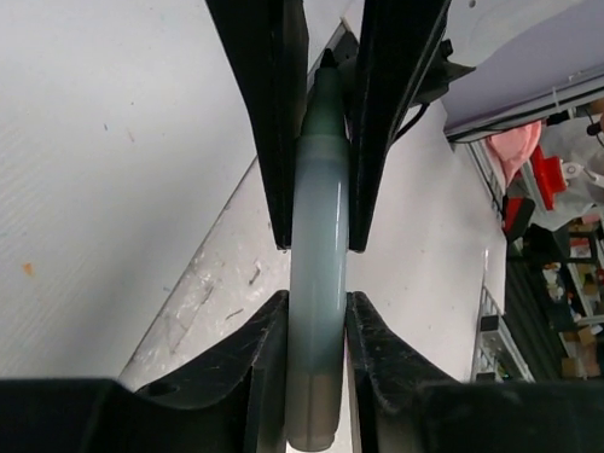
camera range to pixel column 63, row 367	24 centimeters
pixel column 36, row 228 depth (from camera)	25 centimeters
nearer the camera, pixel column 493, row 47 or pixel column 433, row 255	pixel column 493, row 47
